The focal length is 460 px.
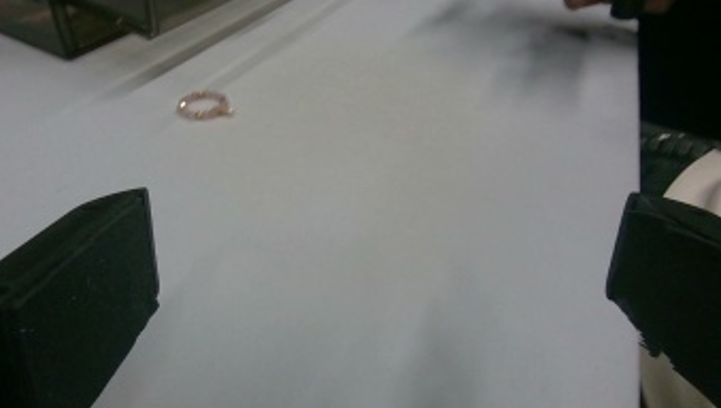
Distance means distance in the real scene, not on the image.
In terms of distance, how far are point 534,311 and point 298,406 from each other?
10.2cm

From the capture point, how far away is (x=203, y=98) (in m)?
0.264

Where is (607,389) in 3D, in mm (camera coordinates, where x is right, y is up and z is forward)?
(89, -67, 172)

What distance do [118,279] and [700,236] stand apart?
90 mm

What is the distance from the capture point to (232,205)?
0.208m

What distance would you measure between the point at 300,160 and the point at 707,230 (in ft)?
0.613

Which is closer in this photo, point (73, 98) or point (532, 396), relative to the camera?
point (532, 396)

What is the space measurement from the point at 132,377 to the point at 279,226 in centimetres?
8.2

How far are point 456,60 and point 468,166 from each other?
121 mm

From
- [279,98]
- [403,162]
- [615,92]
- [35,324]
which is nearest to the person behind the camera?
[35,324]

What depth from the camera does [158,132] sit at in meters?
0.237

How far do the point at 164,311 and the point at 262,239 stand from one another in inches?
1.93

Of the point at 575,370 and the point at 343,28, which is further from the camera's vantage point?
the point at 343,28

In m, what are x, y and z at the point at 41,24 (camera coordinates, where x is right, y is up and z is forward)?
(-0.190, 0.107, 0.261)

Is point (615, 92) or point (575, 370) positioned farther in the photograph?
point (615, 92)

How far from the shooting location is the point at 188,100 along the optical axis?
0.259 meters

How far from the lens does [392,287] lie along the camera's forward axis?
0.622 feet

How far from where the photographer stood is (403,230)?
0.696 feet

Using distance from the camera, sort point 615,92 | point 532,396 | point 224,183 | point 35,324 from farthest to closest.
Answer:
1. point 615,92
2. point 224,183
3. point 532,396
4. point 35,324

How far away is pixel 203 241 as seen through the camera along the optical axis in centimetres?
19.2

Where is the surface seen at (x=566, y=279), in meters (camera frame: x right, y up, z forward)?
(0.090, -0.033, 0.206)

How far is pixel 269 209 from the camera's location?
21.0cm

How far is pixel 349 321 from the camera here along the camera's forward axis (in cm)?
17.6
